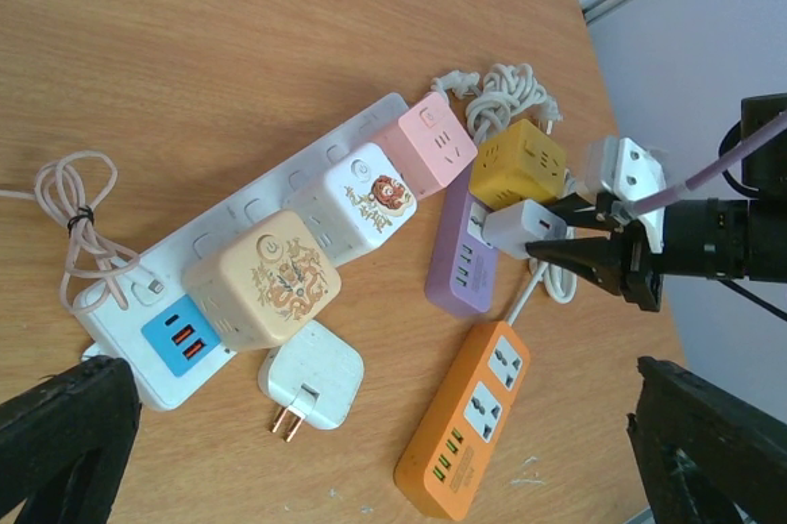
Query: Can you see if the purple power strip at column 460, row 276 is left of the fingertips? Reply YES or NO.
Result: NO.
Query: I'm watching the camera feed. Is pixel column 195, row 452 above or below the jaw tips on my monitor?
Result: Below.
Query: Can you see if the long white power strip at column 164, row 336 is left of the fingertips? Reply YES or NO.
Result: YES.
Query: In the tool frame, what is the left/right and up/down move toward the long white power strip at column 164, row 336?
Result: 11.8 centimeters to the left, 11.7 centimeters down.
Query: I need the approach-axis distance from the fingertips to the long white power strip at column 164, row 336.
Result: Approx. 15.0 centimeters.
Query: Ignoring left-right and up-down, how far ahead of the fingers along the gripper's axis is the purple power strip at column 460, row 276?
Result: Approx. 29.6 centimeters.
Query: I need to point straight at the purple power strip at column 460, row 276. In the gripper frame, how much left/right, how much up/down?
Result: 6.3 centimeters to the right, 17.4 centimeters down.
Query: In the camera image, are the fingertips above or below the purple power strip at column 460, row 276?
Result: Below.
